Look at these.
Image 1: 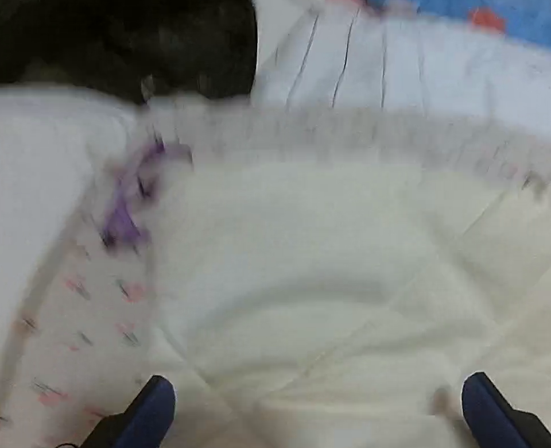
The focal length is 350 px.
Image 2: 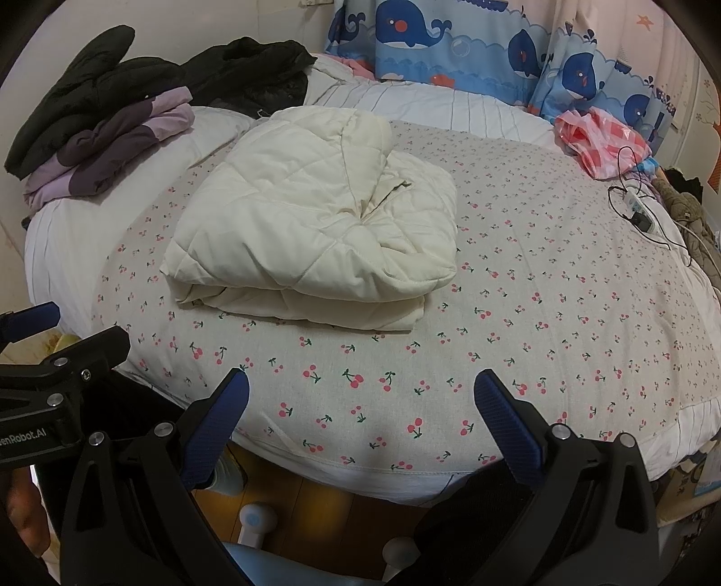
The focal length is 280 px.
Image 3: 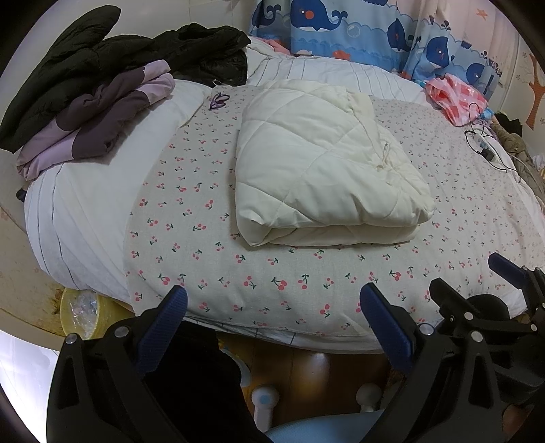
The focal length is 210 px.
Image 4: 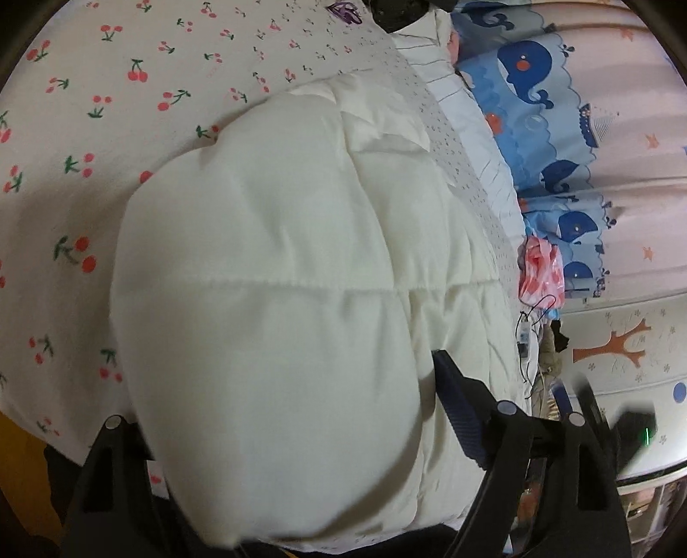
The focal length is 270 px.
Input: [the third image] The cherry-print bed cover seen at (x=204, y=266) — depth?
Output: Approximately 26 cm.
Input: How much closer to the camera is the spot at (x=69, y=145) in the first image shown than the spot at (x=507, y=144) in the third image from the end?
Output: 37 cm.
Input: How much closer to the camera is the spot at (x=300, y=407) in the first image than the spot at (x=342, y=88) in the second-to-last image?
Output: 16 cm.
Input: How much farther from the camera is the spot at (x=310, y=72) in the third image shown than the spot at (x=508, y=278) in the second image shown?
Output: 39 cm.
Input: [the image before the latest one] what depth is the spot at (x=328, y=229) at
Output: Approximately 25 cm.
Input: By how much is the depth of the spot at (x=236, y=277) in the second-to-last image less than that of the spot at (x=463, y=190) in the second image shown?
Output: 19 cm.
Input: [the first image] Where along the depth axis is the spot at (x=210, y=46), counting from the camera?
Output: Approximately 40 cm.
